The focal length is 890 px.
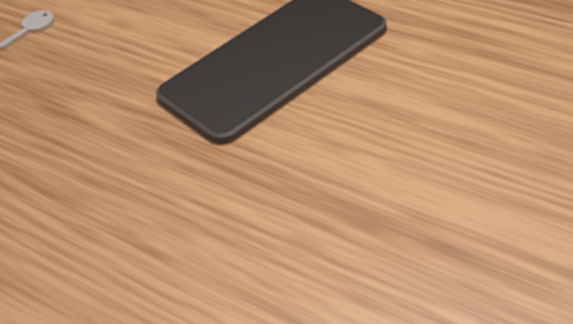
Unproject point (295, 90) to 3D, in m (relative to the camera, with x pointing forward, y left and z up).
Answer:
(0.561, -0.005, 0.046)

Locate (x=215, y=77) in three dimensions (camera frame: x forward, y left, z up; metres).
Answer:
(0.578, 0.046, 0.055)

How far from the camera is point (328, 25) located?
0.602m

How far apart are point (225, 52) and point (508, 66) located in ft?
0.606

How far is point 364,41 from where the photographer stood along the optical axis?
58.8 cm

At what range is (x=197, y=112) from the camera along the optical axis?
0.556 metres

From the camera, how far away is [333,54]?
0.579 metres

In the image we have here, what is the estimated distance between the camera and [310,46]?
0.588m

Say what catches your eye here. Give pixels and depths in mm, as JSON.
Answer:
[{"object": "key", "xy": [30, 26], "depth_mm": 654}]

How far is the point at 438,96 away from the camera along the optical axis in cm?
55.0

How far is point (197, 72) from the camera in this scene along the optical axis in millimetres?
584

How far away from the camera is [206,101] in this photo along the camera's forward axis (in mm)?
562
